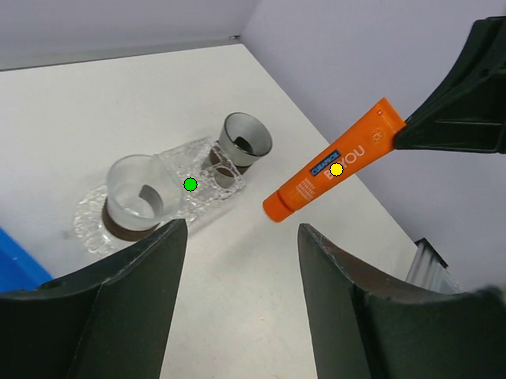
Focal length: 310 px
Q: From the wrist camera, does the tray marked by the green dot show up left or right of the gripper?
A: left
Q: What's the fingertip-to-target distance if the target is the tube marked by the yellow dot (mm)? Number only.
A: 170
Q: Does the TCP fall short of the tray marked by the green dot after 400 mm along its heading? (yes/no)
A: no
